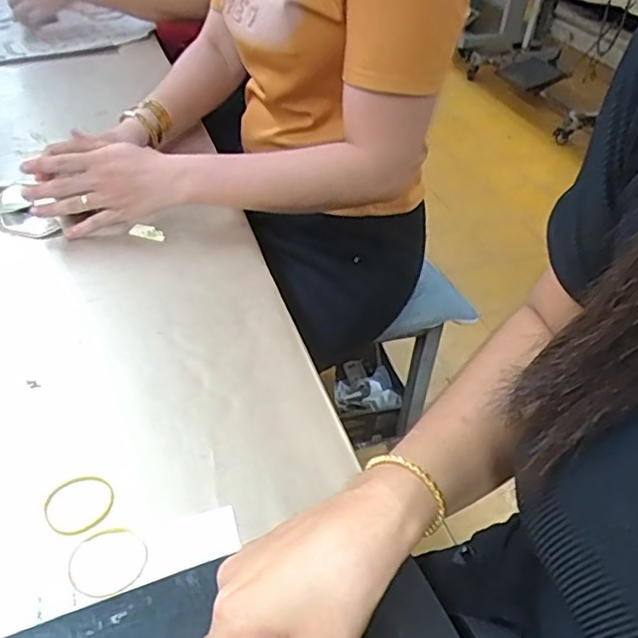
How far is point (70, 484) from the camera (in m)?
0.407
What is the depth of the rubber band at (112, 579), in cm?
38.0
